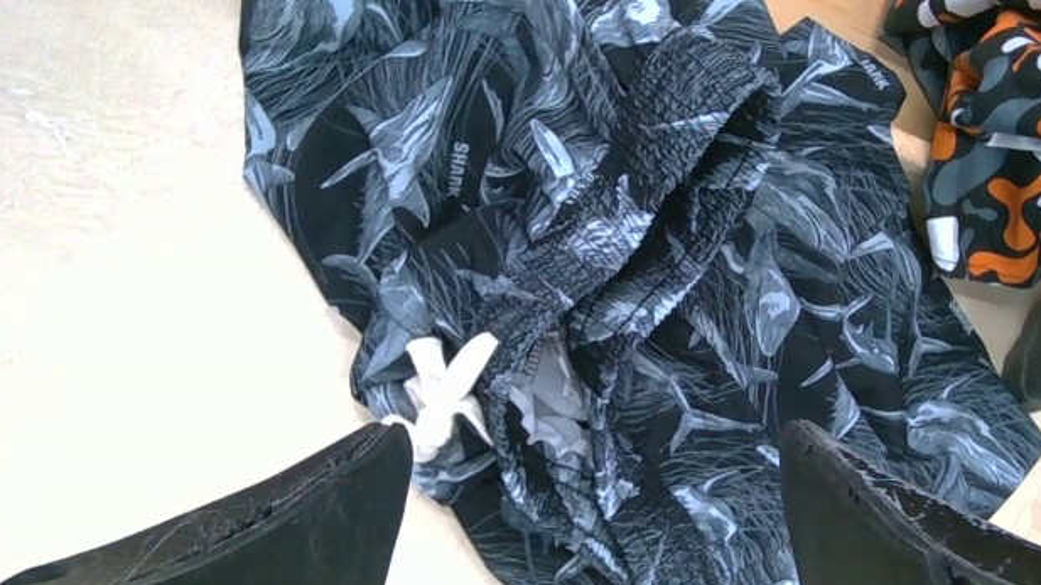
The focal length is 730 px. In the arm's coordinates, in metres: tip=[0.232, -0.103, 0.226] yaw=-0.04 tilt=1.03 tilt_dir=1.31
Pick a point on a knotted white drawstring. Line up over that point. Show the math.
Knotted white drawstring: at (437, 390)
Spot straight below the gripper: (459, 435)
Error right in the image ≈ -0.014 m
Error up in the image ≈ 0.018 m
Image right, in the arm's axes = (cos(yaw), sin(yaw)) = (cos(-0.04), sin(-0.04)) = (0.999, -0.040)
Image up, in the arm's axes = (-sin(yaw), cos(yaw)) = (0.040, 0.999)
Move = error right × image right + error up × image up = -0.014 × (0.999, -0.040) + 0.018 × (0.040, 0.999) = (-0.013, 0.019) m
Target = tip + move = (0.232, -0.103) + (-0.013, 0.019) = (0.219, -0.084) m
Length of the move = √((-0.013)² + 0.019²) = 0.023 m
Lined up to begin with (within 0.02 m)? 0.023 ≥ 0.02, so no
